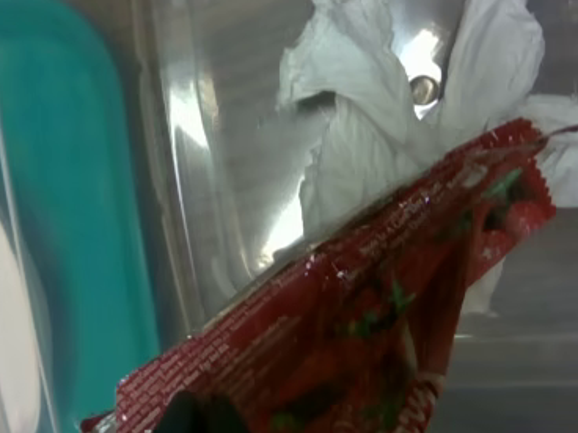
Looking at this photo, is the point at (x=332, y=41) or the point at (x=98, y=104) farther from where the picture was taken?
The point at (x=98, y=104).
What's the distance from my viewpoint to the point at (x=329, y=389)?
The camera is 10.1cm from the point at (x=329, y=389).
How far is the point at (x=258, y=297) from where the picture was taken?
11.1cm.
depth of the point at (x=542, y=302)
Roughly 17.4cm.
